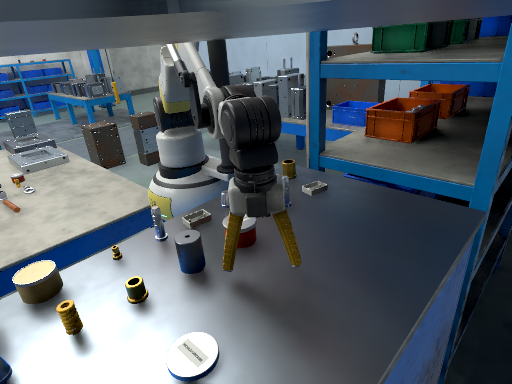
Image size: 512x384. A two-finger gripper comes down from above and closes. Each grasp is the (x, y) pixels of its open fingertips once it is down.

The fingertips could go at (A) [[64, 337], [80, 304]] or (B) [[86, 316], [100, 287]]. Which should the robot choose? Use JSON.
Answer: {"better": "A", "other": "finger_hits_object"}

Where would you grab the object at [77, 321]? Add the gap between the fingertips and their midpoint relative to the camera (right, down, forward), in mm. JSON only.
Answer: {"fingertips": [[54, 328], [86, 312]], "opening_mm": 47, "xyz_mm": [-290, 201, 512]}

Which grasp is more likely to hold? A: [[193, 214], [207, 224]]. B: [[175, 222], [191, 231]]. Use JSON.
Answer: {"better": "A", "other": "slips"}

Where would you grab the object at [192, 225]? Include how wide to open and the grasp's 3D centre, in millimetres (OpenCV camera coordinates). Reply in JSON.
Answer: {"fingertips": [[180, 224], [214, 218]], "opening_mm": 83, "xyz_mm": [-142, 72, 800]}

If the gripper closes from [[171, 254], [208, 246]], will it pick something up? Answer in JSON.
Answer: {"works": true}

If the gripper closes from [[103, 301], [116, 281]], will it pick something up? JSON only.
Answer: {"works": false, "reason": "misses"}

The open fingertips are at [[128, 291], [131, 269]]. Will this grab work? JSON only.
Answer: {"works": false, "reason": "finger_hits_object"}

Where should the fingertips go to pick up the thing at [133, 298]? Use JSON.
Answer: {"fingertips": [[141, 304], [148, 283]]}

